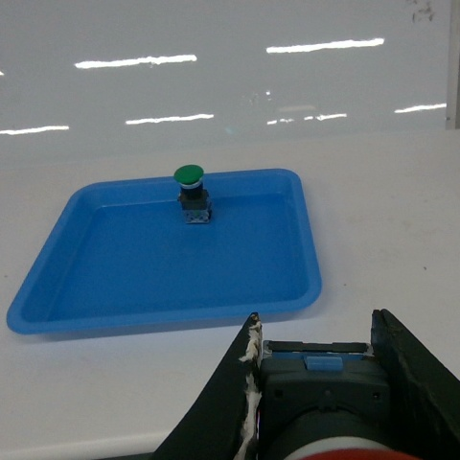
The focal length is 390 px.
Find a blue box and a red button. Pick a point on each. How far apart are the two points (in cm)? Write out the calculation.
Blue box: pixel (165, 302), depth ≈ 44.1 cm
Red button: pixel (326, 389), depth ≈ 8.1 cm
Offset in the image plane ≈ 15.0 cm
Depth offset = 44.1 − 8.1 = 36.0 cm
Distance = √(offset in the image plane² + depth offset²) = √(15.0² + 36.0²) = 39.0 cm
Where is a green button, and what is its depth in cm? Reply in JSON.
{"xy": [191, 188], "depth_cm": 49.6}
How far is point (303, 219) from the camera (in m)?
0.495
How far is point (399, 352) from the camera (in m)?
0.078
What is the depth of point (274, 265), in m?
0.475
